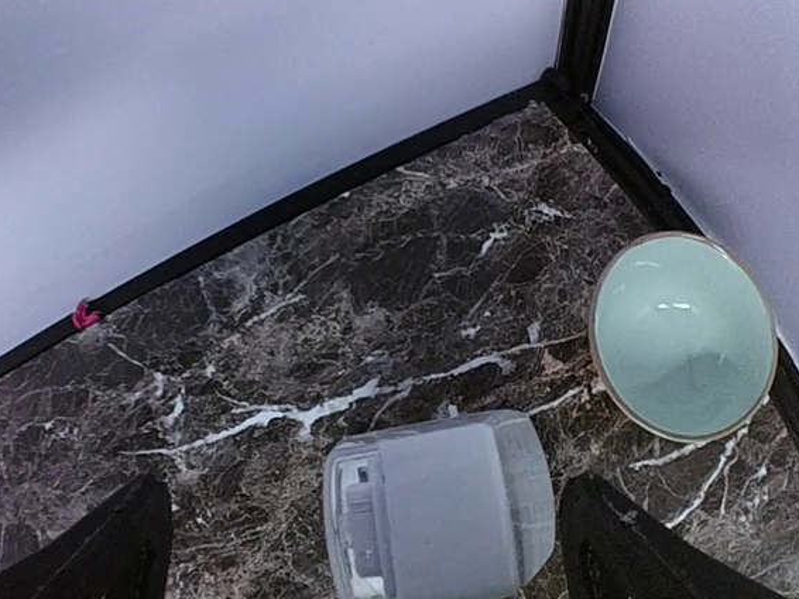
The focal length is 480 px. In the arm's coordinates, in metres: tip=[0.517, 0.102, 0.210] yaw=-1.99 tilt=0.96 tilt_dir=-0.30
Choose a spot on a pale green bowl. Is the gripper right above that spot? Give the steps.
Pale green bowl: pixel (682, 327)
Going straight down, the gripper lands at: (365, 507)
Offset right in the picture ≈ 0.168 m
Offset up in the picture ≈ 0.086 m
Picture right, in the arm's axes = (cos(yaw), sin(yaw)) = (cos(-1.99), sin(-1.99)) = (-0.407, -0.913)
Picture up, in the arm's axes = (-sin(yaw), cos(yaw)) = (0.913, -0.407)
Move = offset right * picture right + offset up * picture up = 0.168 * (-0.407, -0.913) + 0.086 * (0.913, -0.407) = (0.010, -0.188) m
Goal = tip + move = (0.517, 0.102) + (0.010, -0.188) = (0.527, -0.086) m
Distance to move = sqrt(0.010^2 + (-0.188)^2) = 0.188 m
Lined up (within 0.02 m)? 0.188 >= 0.02, so no
